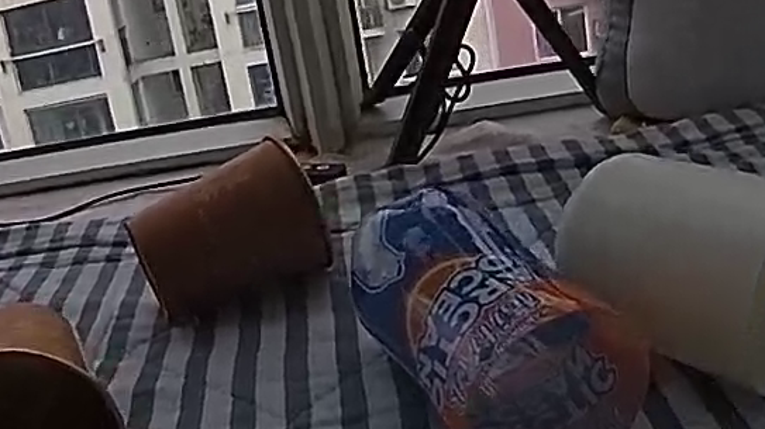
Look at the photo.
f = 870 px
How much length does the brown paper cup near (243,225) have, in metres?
About 0.088 m.
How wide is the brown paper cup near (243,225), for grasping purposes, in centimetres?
I'd put it at 6.1 cm.
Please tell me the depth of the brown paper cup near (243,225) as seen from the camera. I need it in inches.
Close to 16.2 in.
